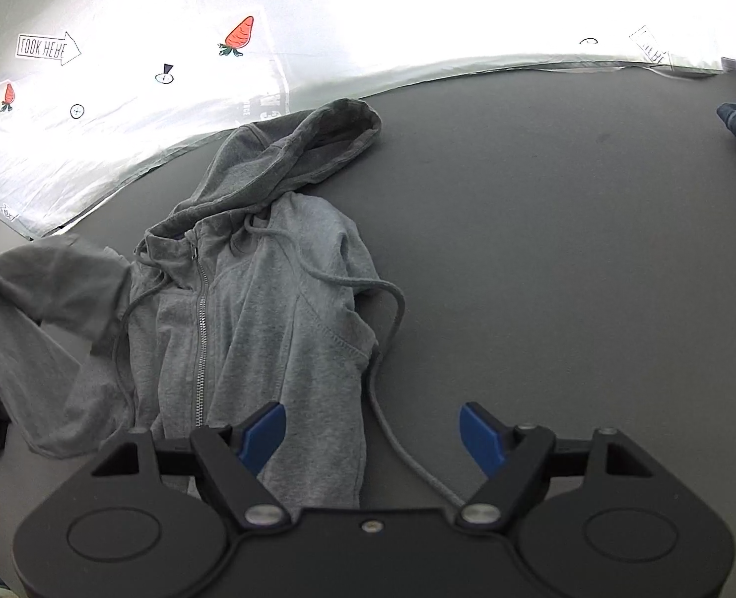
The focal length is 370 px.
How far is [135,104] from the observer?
0.427 metres

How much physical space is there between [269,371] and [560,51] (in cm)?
54.1

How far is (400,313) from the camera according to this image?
0.948ft

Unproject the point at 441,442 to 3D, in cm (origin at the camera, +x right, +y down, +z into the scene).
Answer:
(5.1, 10.0, 24.1)

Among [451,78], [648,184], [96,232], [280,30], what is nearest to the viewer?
[648,184]

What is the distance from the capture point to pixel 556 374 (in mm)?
243

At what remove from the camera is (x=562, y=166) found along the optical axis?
0.326 meters

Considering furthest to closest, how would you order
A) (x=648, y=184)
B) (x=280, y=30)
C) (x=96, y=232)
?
(x=96, y=232) > (x=280, y=30) > (x=648, y=184)

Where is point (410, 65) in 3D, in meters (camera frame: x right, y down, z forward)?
(0.055, -0.317, 0.427)

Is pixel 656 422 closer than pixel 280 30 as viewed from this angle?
Yes

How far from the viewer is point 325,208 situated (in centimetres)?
33.7

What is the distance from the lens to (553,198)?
1.023 ft

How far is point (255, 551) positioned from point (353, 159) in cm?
40.7

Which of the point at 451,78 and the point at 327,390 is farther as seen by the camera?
the point at 451,78

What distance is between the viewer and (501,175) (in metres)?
0.339

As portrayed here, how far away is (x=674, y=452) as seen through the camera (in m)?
0.185

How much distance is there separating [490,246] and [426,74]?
0.971ft

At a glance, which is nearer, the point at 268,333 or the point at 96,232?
the point at 268,333

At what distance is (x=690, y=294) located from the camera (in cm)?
23.2

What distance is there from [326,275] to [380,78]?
0.339m

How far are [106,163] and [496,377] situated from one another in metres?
0.709

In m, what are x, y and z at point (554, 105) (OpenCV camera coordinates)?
(0.229, -0.244, 0.372)

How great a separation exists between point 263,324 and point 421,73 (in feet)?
1.301
